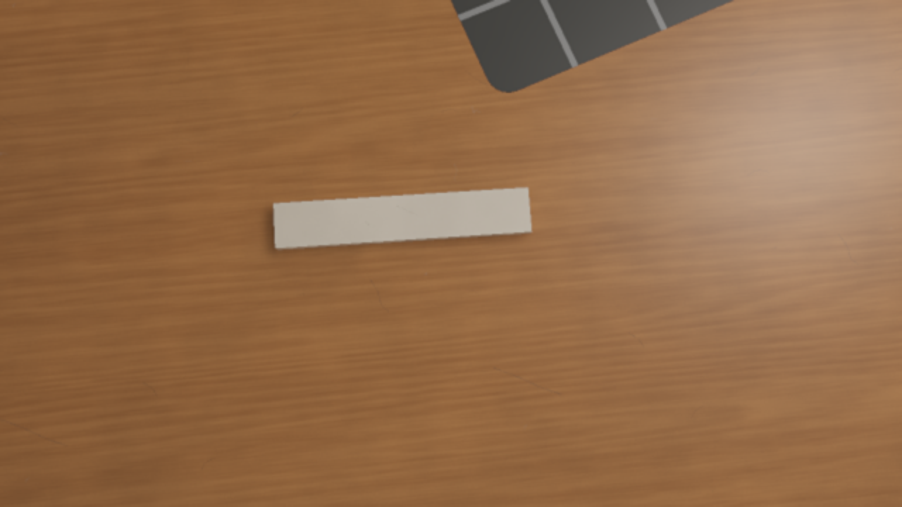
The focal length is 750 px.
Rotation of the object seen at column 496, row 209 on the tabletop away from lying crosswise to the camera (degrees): 4 deg
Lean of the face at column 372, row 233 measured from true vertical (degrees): 90 deg
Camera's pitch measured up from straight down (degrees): 8 deg
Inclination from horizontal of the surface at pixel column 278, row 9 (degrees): 0 deg
